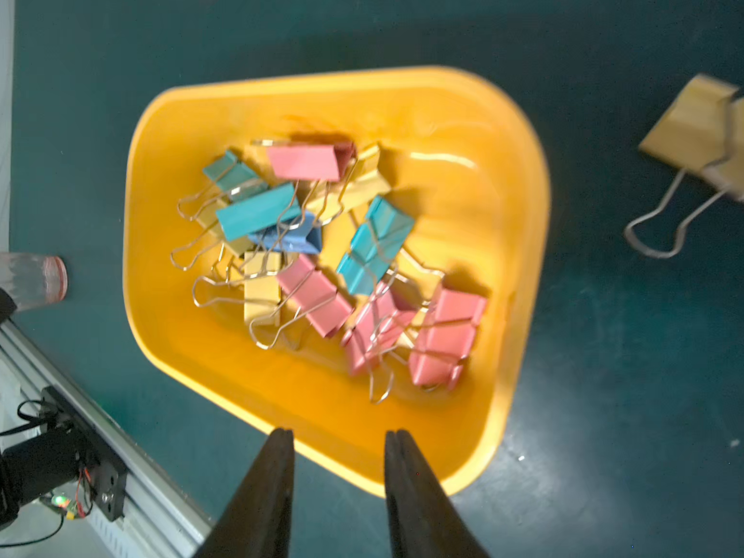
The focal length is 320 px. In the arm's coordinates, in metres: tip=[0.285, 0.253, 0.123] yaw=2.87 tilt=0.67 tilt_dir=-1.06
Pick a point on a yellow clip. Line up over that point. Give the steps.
Yellow clip: pixel (704, 127)
Going straight down, the gripper lands at: (418, 363)
Error right in the image ≈ 0.111 m
Error up in the image ≈ 0.101 m
Image right, in the arm's axes = (cos(yaw), sin(yaw)) = (cos(2.87), sin(2.87)) = (-0.963, 0.268)
Image up, in the arm's axes = (-sin(yaw), cos(yaw)) = (-0.268, -0.963)
Move = error right × image right + error up × image up = 0.111 × (-0.963, 0.268) + 0.101 × (-0.268, -0.963) = (-0.134, -0.068) m
New position = tip + move = (0.285, 0.253) + (-0.134, -0.068) = (0.151, 0.185) m
Length of the move = √((-0.134)² + (-0.068)²) = 0.150 m
Lined up to begin with (within 0.02 m)? 0.150 ≥ 0.02, so no
